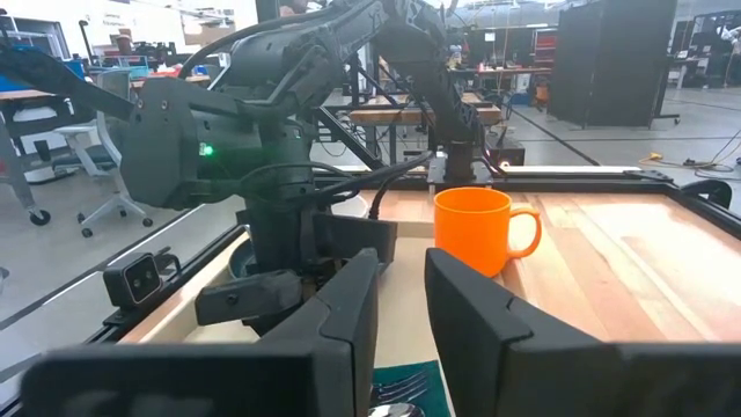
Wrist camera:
wrist-cam gripper alignment to the green cloth near 431,397: right 1 inch / down 7 inches
the orange mug near 464,213 side-to-side offset from the gripper axis: right 3 inches
tool tip to the green cloth near 431,397 along axis: 4 inches
